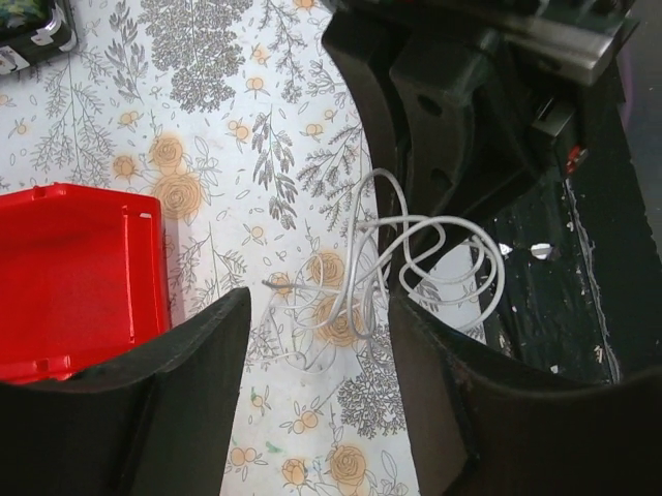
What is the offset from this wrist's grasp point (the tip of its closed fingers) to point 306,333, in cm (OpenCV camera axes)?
(-1.1, 4.5, 16.6)

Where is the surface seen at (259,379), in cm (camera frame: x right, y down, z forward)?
(-4.9, 9.9, 31.2)

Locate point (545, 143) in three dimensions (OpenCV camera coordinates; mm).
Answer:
(70, -34, 127)

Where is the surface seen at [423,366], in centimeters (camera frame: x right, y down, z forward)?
(2.4, 2.8, 9.8)

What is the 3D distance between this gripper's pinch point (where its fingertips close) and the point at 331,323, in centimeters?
17.1

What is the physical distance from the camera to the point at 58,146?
357 millimetres

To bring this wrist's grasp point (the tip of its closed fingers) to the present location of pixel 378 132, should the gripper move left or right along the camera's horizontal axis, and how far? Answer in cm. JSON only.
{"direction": "right", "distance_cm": 2.0}

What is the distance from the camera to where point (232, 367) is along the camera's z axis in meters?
0.121

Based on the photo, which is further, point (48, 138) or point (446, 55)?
point (48, 138)

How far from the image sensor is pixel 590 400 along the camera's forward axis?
42mm

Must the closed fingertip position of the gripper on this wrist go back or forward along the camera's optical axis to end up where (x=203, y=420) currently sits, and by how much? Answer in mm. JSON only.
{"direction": "back", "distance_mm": 57}

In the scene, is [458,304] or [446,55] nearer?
[446,55]

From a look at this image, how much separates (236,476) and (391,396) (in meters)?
0.131

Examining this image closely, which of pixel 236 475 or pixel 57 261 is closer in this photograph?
pixel 236 475

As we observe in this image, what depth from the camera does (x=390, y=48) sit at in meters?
0.109

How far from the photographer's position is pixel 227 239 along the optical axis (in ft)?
1.091

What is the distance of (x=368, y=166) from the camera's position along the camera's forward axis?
13.24 inches

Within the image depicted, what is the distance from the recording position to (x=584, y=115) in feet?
0.397

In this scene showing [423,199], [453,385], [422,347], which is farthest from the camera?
[423,199]

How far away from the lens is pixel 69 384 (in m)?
0.061

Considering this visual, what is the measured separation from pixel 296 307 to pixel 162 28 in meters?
0.286

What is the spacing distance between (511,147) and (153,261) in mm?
255

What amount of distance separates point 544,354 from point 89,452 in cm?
32.6

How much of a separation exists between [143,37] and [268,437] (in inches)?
14.43

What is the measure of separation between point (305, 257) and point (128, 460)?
0.875 ft

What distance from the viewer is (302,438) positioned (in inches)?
11.90

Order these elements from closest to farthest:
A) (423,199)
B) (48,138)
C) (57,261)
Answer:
(423,199)
(57,261)
(48,138)
